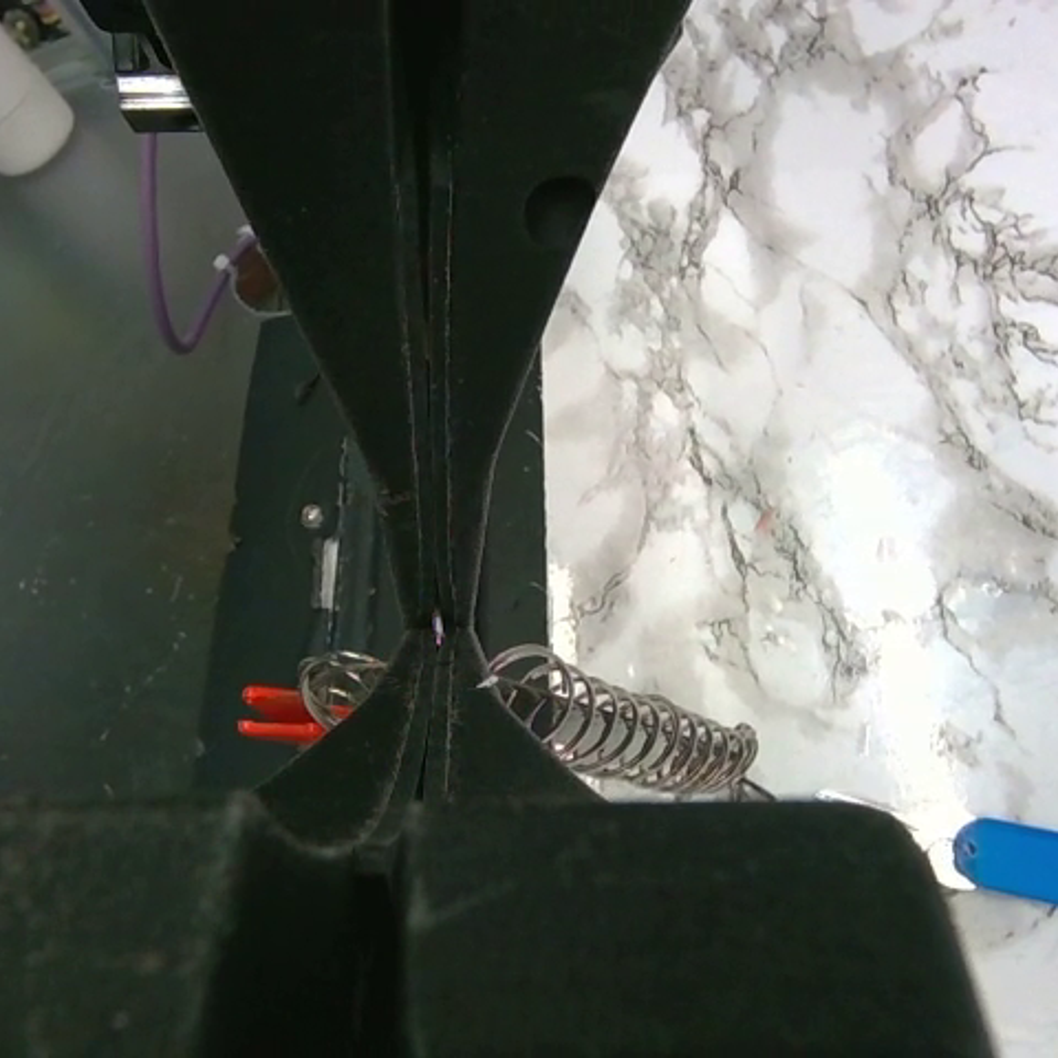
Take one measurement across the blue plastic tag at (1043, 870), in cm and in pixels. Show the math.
Real size ≈ 2.2 cm
Edge pixels: (1037, 900), (1053, 831)
Apparent size = √((1053 - 1037)² + (900 - 831)²) = 71 px
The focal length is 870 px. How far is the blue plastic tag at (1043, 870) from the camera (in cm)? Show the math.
Distance = focal length · real size / apparent size = 870 · 2.2 / 71 = 27.0 cm
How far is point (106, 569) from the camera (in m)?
0.452
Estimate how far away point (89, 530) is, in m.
0.470
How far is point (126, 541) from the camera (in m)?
0.457
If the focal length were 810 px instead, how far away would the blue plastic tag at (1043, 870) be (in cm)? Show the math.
Distance = focal length · real size / apparent size = 810 · 2.2 / 71 = 25.1 cm
